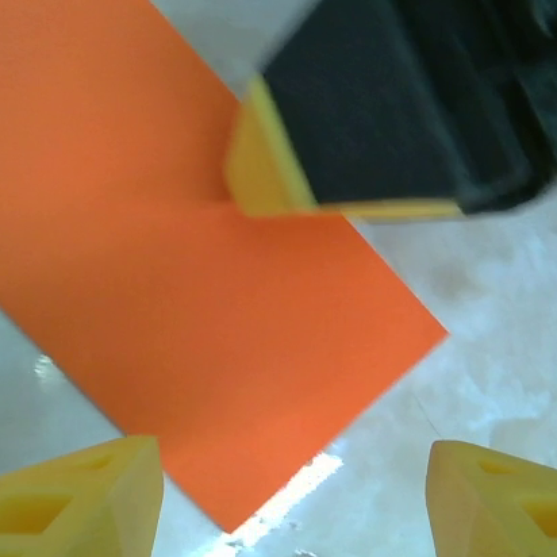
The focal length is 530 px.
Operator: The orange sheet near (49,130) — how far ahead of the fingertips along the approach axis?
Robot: Approx. 99 mm
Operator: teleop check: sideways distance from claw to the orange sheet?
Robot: Left by 78 mm
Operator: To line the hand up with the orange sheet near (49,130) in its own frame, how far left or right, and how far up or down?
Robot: Left by 78 mm; up by 38 mm
